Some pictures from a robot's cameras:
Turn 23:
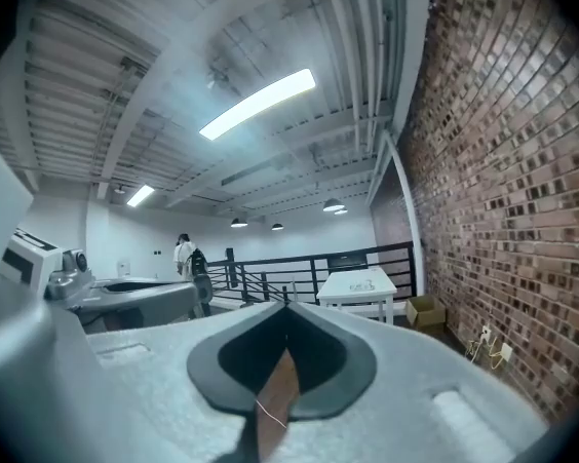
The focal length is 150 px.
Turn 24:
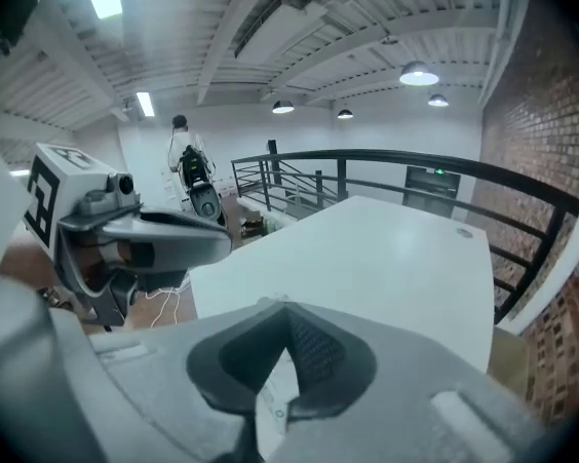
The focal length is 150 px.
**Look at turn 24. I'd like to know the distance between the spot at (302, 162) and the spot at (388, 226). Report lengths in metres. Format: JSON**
{"result_m": 5.36}

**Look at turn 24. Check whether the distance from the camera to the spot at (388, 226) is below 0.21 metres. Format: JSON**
{"result": false}

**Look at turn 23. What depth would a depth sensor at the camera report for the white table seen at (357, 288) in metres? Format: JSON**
{"result_m": 1.15}

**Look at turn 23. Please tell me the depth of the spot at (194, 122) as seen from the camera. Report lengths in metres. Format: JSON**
{"result_m": 1.69}

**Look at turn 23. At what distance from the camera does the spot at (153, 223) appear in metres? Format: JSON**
{"result_m": 3.53}

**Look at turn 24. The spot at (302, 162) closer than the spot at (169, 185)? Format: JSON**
{"result": false}

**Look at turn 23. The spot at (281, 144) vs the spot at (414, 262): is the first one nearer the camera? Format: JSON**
{"result": false}

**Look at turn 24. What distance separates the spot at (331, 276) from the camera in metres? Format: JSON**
{"result_m": 0.32}

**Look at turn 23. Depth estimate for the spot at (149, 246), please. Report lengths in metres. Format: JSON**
{"result_m": 3.35}

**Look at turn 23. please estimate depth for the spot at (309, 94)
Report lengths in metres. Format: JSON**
{"result_m": 1.59}

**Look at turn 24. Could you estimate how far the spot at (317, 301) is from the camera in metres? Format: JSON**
{"result_m": 0.27}

